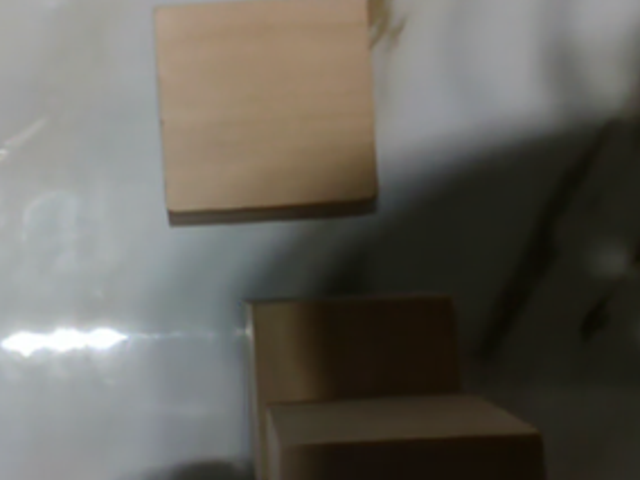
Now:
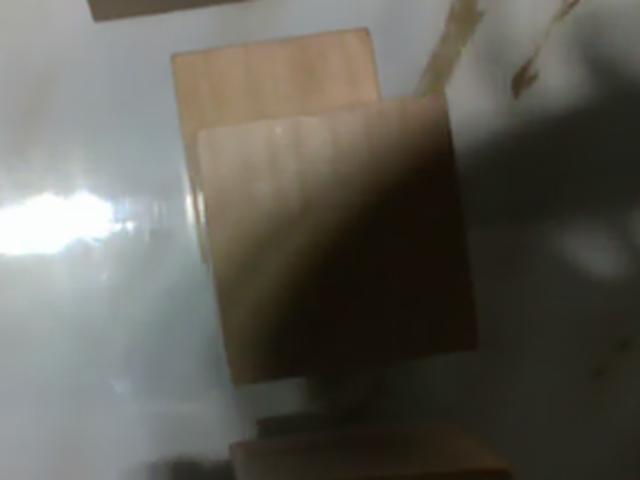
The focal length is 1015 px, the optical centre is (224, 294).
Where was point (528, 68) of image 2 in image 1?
[600, 311]
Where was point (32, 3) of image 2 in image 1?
[109, 202]
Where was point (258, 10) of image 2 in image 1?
[340, 226]
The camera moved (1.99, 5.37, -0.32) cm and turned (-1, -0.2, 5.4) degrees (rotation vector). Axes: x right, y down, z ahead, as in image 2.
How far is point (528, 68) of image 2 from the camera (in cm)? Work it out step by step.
In image 1: (600, 311)
Lens distortion: small
With the camera's turn undone = (600, 311) rotated by (1, 0.2, -5.4) degrees = (603, 258)
Parallax in y = 258 - 68 = 190 px
Pixels from centre = 258 - 294 = -36 px
Depth = (focal length * move down - pixels from centre * move ahead) / parallax = (1015 * 5.37 - (-36) * (-0.32)) / 190 = (5450.55 - 11.52) / 190 = 5439.03 / 190 = 28.6 cm
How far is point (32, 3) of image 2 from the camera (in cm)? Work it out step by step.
In image 1: (109, 202)
Lens distortion: small
With the camera's turn undone = (109, 202) rotated by (1, 0.2, -5.4) degrees = (103, 195)
Parallax in y = 195 - 3 = 192 px
Pixels from centre = 195 - 294 = -99 px
Depth = (focal length * move down - pixels from centre * move ahead) / parallax = (1015 * 5.37 - (-99) * (-0.32)) / 192 = (5450.55 - 31.68) / 192 = 5418.87 / 192 = 28.2 cm
